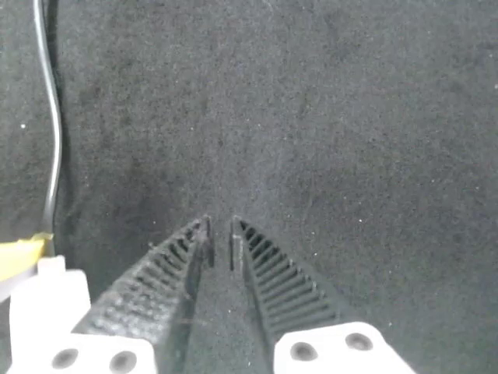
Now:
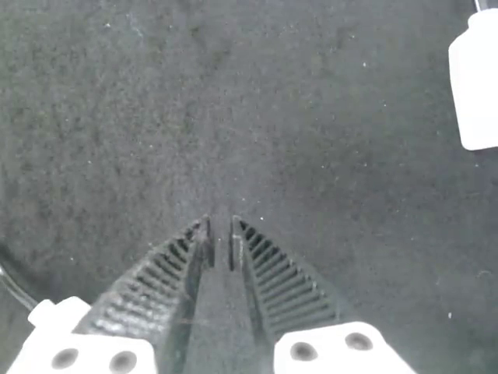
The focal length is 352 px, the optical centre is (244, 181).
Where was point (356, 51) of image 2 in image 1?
[491, 72]
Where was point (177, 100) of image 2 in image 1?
[295, 84]
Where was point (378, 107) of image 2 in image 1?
out of view
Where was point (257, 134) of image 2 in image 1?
[373, 135]
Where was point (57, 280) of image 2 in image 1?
[135, 240]
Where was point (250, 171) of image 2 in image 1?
[357, 170]
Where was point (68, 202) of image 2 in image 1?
[163, 164]
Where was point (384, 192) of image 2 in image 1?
[491, 220]
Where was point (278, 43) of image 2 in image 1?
[414, 47]
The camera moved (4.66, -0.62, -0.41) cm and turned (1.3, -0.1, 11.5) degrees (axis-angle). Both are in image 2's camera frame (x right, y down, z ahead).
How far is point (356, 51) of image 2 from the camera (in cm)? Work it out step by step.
Match in image 1: (491, 72)
Lens distortion: small
Corrected for the turn = (491, 72) rotated by (-1.3, 0.1, -11.5) degrees = (464, 34)
Shift in x = 464 − 356 = 108 px
Pixels from centre = 464 − 244 = 220 px
Depth = (focal length × move right − pixels from centre × move ahead) / shift = (352 × 4.66 − 220 × (-0.41)) / 108 = (1640.32 − (-90.2)) / 108 = 1730.52 / 108 = 16.0 cm
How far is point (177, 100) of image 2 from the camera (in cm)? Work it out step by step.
Match in image 1: (295, 84)
Lens distortion: small
Corrected for the turn = (295, 84) rotated by (-1.3, 0.1, -11.5) degrees = (276, 84)
Shift in x = 276 − 177 = 99 px
Pixels from centre = 276 − 244 = 32 px
Depth = (focal length × move right − pixels from centre × move ahead) / shift = (352 × 4.66 − 32 × (-0.41)) / 99 = (1640.32 − (-13.12)) / 99 = 1653.44 / 99 = 16.7 cm
